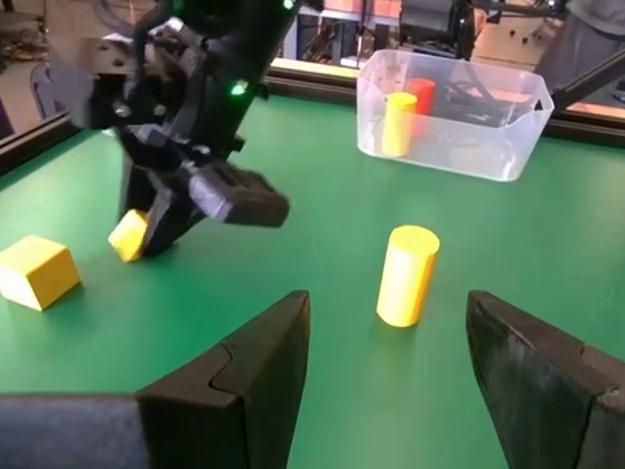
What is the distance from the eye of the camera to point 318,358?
0.247 meters

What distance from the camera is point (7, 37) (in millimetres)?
3493

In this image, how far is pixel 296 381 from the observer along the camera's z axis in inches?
3.47

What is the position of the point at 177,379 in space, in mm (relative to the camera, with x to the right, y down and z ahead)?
(-19, 21, 63)

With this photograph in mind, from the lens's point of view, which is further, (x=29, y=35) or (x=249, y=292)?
(x=29, y=35)

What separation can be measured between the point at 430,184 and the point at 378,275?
150 millimetres

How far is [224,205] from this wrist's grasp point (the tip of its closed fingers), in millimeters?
142

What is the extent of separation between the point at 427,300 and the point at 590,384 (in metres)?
0.234

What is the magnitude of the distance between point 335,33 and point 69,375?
9.223 feet

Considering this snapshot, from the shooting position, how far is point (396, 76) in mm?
515

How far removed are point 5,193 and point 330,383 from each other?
0.325 metres

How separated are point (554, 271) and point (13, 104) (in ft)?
10.281

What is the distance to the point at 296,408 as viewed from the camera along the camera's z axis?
9.0 centimetres

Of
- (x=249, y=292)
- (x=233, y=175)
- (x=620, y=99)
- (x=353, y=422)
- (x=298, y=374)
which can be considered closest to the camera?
(x=298, y=374)

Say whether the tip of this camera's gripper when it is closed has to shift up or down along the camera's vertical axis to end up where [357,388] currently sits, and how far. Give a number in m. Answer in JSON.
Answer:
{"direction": "down", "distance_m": 0.065}

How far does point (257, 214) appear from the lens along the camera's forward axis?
246 mm

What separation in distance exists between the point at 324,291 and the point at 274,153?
0.690ft

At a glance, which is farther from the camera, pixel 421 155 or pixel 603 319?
pixel 421 155

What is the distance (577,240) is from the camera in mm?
346

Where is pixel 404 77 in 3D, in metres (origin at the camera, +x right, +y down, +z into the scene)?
(0.114, -0.194, 0.514)

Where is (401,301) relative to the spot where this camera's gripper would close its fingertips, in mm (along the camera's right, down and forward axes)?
(34, 21, 145)

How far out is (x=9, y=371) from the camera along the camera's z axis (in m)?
0.239

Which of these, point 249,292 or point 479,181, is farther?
point 479,181

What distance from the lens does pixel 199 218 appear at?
298 millimetres

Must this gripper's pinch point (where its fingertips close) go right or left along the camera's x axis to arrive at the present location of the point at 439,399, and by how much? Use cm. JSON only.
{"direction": "right", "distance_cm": 4.9}

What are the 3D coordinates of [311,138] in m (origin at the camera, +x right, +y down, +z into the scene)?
(0.000, -0.109, 0.483)

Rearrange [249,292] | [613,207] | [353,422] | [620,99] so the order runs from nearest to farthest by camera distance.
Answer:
[353,422] < [249,292] < [613,207] < [620,99]
